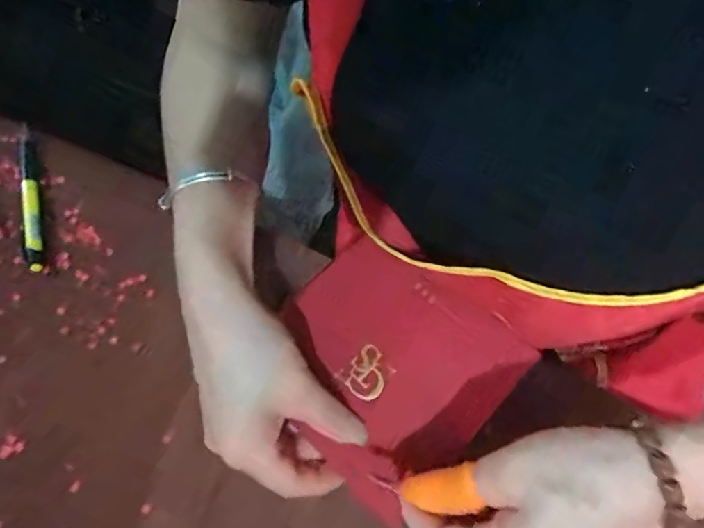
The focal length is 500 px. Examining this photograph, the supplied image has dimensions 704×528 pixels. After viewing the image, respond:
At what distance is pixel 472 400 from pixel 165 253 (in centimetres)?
24.3

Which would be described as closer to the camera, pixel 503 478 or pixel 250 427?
pixel 503 478

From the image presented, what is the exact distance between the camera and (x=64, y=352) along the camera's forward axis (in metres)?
0.347

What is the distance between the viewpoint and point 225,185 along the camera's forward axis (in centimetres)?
28.9

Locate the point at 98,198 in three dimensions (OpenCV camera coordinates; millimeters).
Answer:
(-198, -51, 394)

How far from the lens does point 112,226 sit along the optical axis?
0.382m

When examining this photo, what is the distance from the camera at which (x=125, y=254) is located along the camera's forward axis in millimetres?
375

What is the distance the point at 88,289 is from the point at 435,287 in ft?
0.810

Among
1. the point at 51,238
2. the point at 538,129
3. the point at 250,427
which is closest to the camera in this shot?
the point at 538,129

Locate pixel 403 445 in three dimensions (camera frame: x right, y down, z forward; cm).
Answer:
(3.0, 10.6, 29.0)

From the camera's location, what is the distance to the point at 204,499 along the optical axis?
12.47 inches

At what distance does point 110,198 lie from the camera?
400 millimetres

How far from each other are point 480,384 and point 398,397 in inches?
1.98

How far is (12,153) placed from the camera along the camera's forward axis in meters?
0.406

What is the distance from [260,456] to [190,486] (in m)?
0.101

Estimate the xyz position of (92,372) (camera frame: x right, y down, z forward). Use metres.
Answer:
(-0.177, 0.074, 0.344)

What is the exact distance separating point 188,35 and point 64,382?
243 mm

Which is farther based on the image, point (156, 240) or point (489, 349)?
point (156, 240)

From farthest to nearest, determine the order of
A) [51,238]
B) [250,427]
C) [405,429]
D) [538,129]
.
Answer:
1. [51,238]
2. [405,429]
3. [250,427]
4. [538,129]

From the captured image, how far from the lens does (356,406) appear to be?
0.995ft

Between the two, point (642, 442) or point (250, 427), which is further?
point (250, 427)

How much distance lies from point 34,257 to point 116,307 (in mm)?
76

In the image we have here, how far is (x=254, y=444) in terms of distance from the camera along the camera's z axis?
0.247 metres
